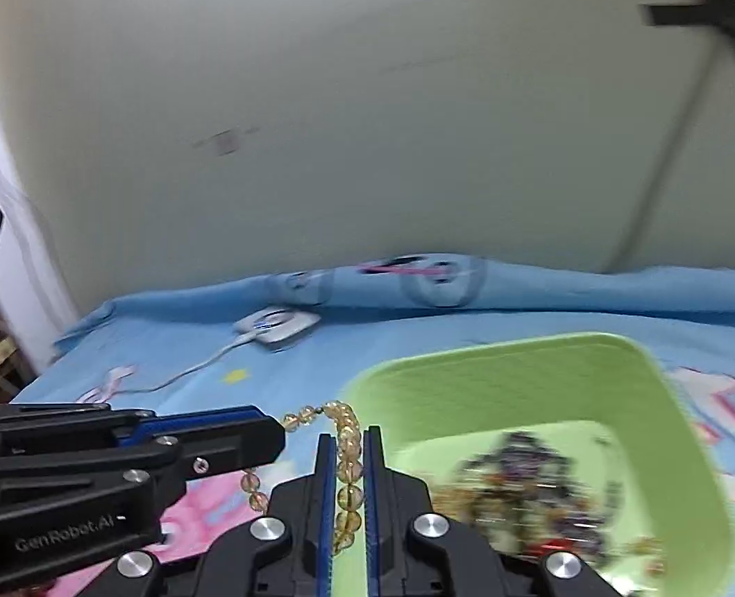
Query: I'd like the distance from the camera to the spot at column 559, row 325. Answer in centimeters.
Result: 30.2 centimeters.
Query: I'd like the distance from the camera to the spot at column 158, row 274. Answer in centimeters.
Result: 56.4 centimeters.
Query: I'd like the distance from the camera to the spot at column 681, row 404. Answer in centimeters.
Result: 15.1 centimeters.
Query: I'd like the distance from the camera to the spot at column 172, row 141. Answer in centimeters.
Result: 43.9 centimeters.
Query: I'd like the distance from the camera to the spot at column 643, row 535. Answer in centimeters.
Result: 14.3 centimeters.
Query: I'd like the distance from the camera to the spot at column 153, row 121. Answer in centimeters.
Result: 43.4 centimeters.
